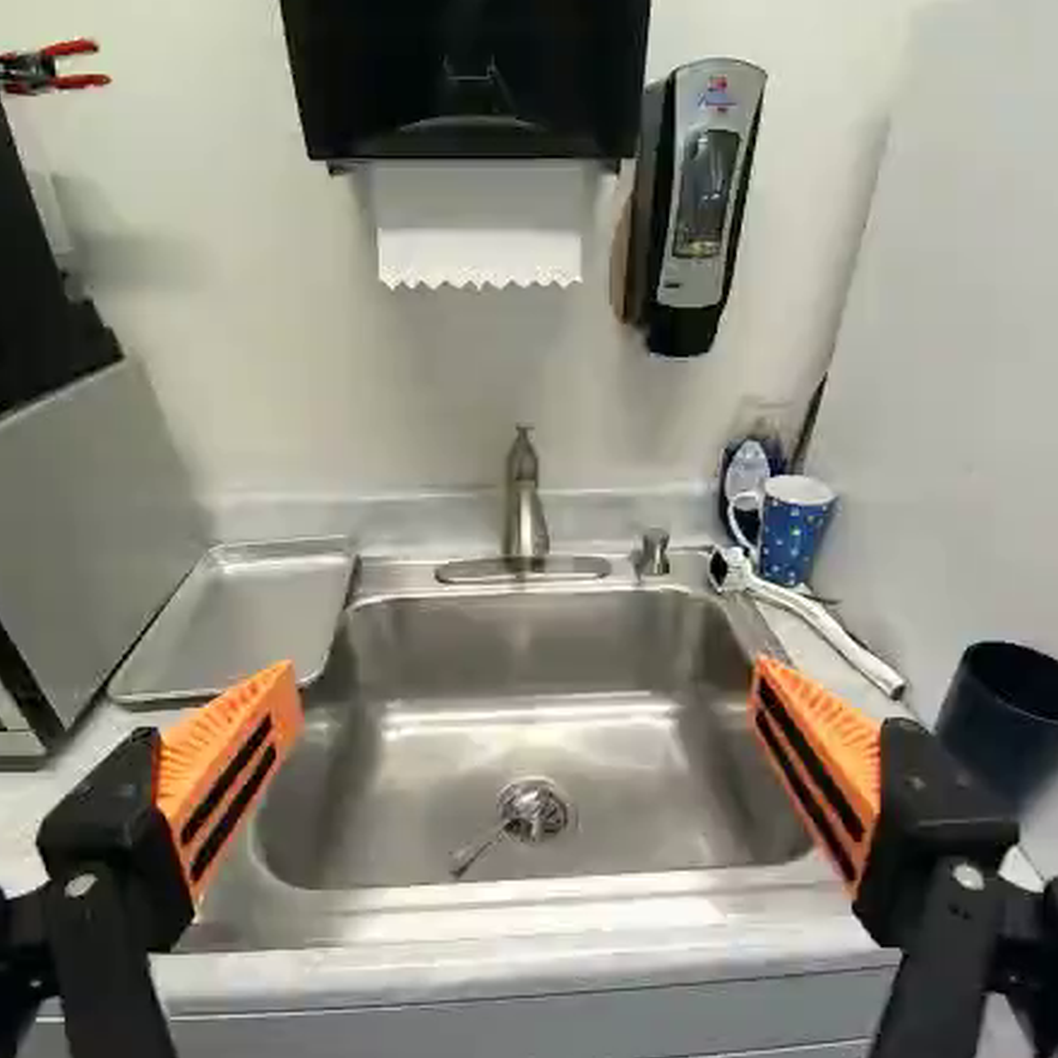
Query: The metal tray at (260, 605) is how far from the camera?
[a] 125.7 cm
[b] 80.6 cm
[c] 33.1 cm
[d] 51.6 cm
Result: [b]
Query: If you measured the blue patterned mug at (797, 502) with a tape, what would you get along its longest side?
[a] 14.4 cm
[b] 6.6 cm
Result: [a]
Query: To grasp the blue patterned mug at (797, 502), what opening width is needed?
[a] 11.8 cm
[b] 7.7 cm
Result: [b]
